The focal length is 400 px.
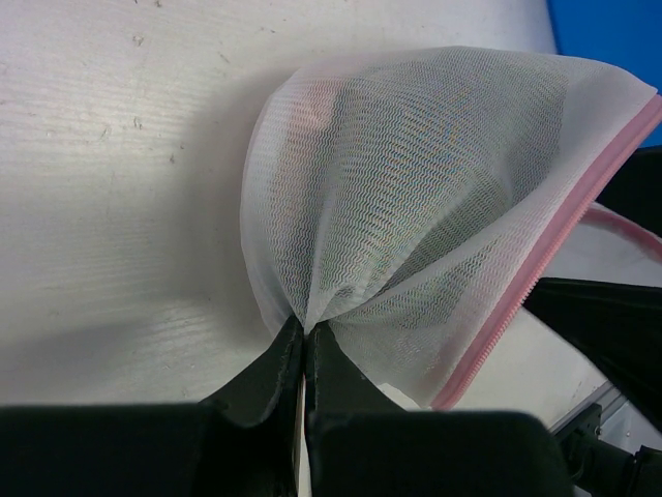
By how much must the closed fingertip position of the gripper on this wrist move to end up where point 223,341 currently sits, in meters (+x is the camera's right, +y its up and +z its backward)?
(-0.045, -0.017, -0.040)

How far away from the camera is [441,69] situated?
14.0cm

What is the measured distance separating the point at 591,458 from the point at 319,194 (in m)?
0.525

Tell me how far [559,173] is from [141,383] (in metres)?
0.174

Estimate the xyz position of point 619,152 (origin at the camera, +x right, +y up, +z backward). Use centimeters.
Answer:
(8.3, 2.9, -11.7)

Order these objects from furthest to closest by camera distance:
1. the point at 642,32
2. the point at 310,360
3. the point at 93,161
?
1. the point at 642,32
2. the point at 93,161
3. the point at 310,360

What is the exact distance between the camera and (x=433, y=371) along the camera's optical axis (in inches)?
4.96

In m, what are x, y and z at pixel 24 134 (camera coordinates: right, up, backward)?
(-0.104, 0.039, -0.132)

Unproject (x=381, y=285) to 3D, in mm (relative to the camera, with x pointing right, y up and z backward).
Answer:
(14, -10, -127)

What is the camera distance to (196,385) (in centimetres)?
18.3

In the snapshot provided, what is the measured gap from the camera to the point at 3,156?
0.129 m

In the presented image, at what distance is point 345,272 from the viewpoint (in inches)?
4.78

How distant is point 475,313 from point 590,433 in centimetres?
56.5

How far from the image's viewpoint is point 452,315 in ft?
0.394

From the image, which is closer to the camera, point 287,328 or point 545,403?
point 287,328

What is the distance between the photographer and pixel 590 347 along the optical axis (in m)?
0.140

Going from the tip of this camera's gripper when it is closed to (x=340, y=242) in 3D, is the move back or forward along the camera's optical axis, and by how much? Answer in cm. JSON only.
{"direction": "back", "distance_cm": 2.4}

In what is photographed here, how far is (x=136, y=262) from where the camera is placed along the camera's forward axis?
0.159 m

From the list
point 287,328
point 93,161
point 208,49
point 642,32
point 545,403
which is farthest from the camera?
point 545,403

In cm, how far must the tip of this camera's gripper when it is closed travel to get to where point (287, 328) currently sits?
2.5

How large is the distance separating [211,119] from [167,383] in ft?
0.377

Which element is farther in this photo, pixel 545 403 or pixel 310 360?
pixel 545 403

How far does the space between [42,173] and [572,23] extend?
0.387 meters

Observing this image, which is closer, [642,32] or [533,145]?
[533,145]

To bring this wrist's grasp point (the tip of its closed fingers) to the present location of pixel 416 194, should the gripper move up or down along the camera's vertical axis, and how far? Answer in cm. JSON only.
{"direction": "up", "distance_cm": 4.2}

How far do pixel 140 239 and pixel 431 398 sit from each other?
4.87 inches

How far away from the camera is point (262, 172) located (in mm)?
141
